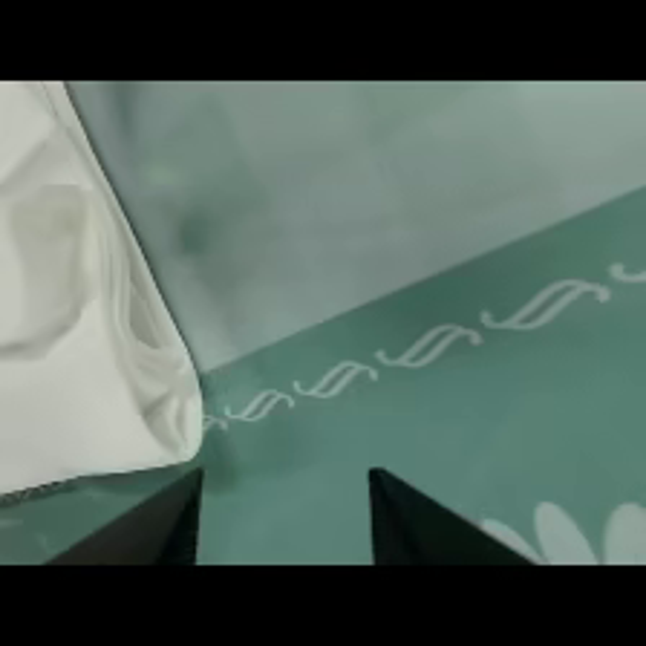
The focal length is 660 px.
Pixel x=275, y=304 has a depth from the camera of 9.4 inches.
In terms of distance to the camera, between pixel x=485, y=344 and pixel x=203, y=194 the larger belongs to pixel x=203, y=194.
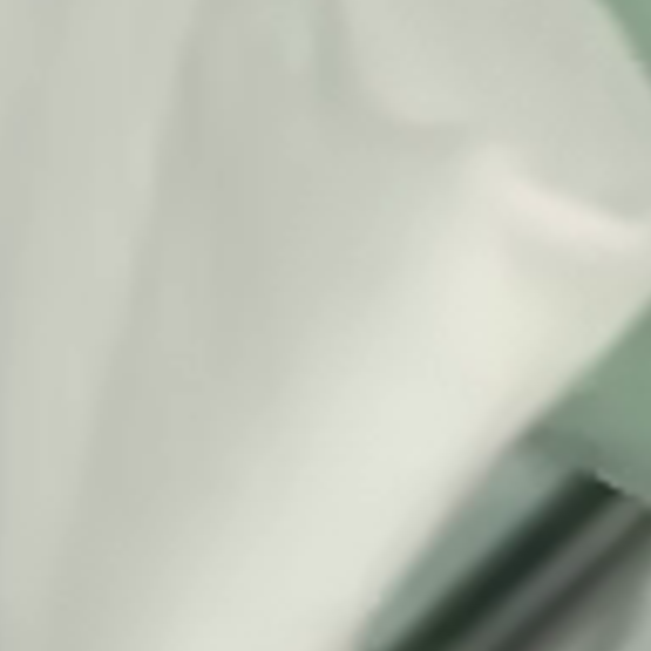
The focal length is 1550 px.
Pixel x=450, y=566 has a depth from the camera of 17.7 inches.
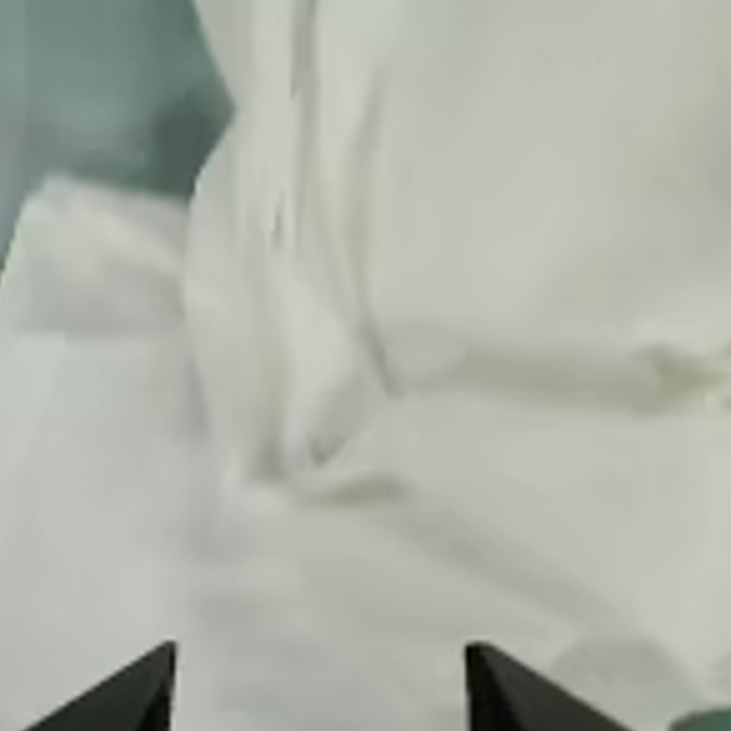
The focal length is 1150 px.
Pixel x=57, y=97 has a depth from the camera of 13.3 inches.
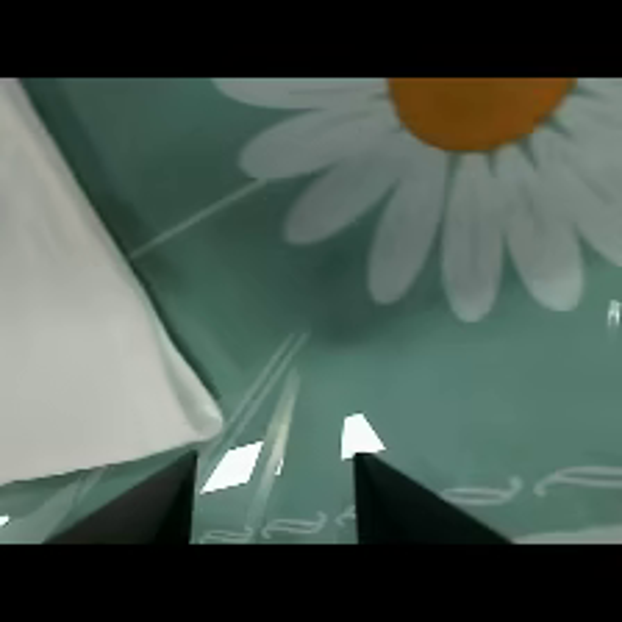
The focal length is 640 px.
Pixel x=381, y=454 has a depth from the camera of 8.6 inches.
